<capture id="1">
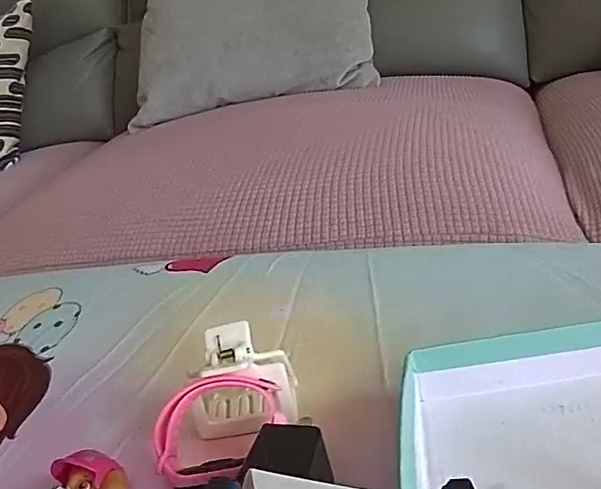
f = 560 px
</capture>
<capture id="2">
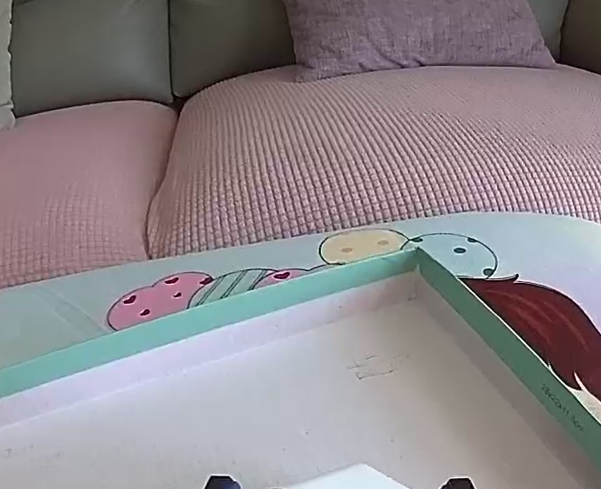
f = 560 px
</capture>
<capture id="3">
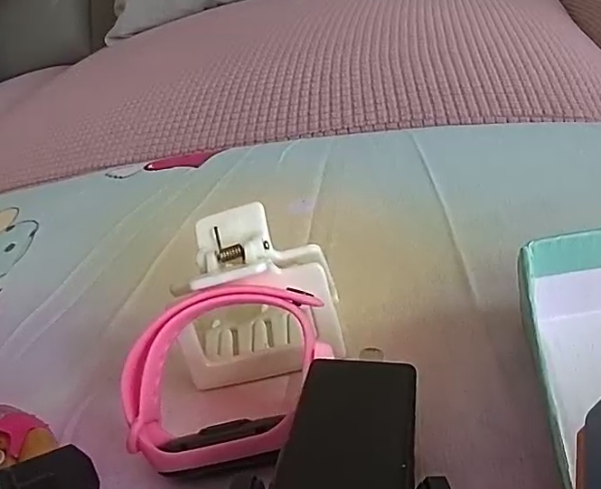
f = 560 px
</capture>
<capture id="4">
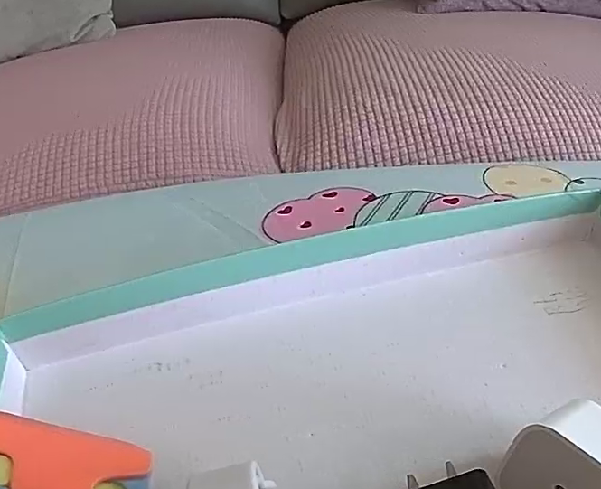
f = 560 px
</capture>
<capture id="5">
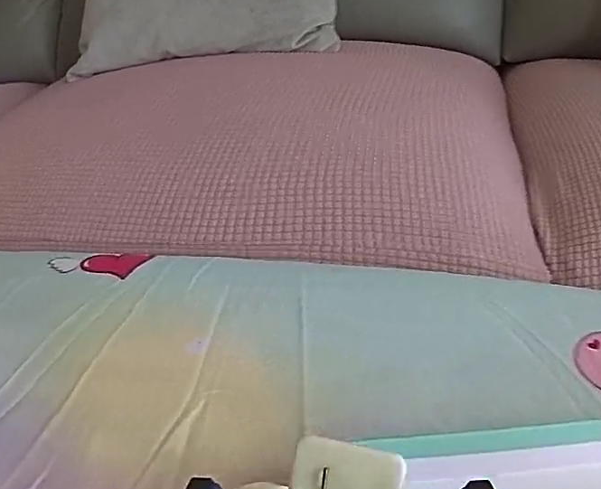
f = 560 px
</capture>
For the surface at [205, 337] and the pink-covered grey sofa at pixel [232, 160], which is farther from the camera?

From the camera's viewpoint, the farther of the surface at [205, 337] and the pink-covered grey sofa at pixel [232, 160] is the pink-covered grey sofa at pixel [232, 160].

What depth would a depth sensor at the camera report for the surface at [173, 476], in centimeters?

By my estimate, the surface at [173, 476] is 23.3 cm from the camera.

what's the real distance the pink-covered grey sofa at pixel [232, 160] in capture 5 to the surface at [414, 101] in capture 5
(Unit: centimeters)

The surface at [414, 101] in capture 5 lies at a distance from the pink-covered grey sofa at pixel [232, 160] in capture 5 of about 21.6 cm.

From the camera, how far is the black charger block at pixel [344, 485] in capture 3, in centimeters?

By my estimate, the black charger block at pixel [344, 485] in capture 3 is 10.1 cm from the camera.

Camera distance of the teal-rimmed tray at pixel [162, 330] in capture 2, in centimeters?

By my estimate, the teal-rimmed tray at pixel [162, 330] in capture 2 is 24.5 cm from the camera.

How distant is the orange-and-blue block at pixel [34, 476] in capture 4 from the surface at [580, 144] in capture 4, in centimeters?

The distance from the surface at [580, 144] in capture 4 to the orange-and-blue block at pixel [34, 476] in capture 4 is 42.0 cm.

